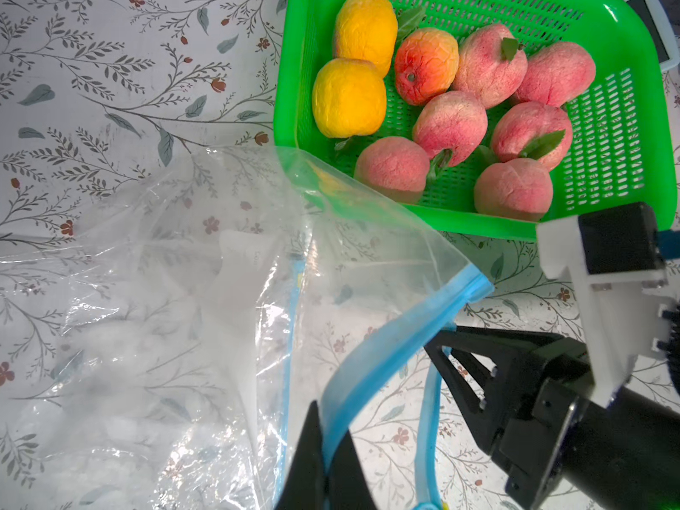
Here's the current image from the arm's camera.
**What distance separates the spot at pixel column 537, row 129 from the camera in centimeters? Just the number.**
29.1

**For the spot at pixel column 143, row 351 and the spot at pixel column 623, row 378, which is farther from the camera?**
spot at pixel column 143, row 351

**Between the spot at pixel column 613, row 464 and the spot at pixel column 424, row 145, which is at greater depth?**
spot at pixel column 424, row 145

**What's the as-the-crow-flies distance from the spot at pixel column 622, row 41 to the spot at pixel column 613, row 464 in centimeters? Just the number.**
38.8

